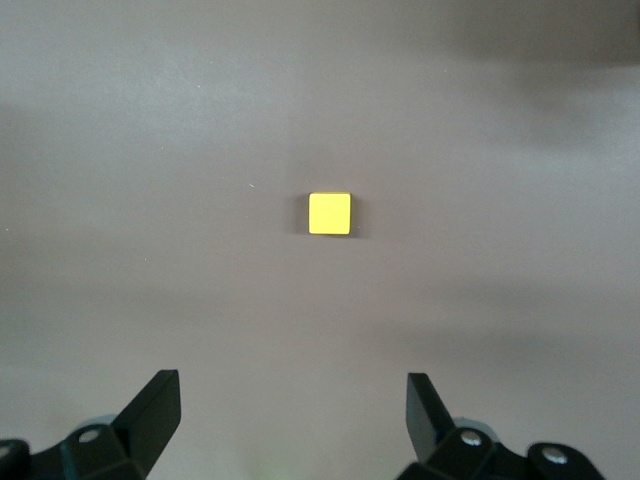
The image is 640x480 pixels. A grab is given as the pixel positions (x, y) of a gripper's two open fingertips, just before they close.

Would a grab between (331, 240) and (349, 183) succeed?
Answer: Yes

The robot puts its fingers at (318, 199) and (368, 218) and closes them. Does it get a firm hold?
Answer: No

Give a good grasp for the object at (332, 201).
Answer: [[304, 211], [358, 211]]

